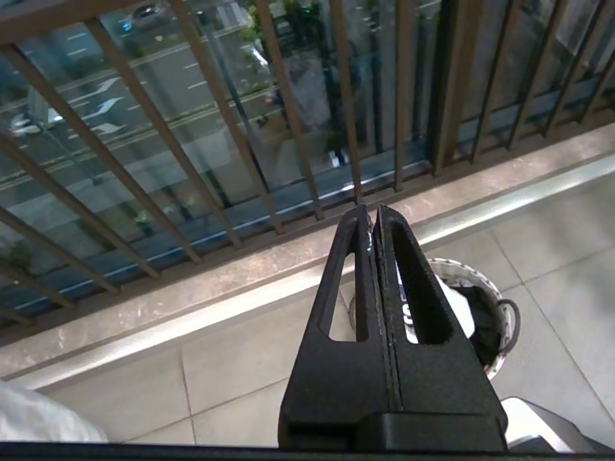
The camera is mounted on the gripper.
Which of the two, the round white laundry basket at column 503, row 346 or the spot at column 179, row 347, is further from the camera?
spot at column 179, row 347
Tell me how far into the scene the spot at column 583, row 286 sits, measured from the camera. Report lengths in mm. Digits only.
1272
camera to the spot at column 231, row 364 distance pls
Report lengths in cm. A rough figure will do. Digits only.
136
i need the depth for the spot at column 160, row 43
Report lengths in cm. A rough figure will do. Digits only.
73
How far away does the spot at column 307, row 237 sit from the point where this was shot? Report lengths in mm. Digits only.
1272
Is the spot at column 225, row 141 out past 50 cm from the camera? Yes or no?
Yes.
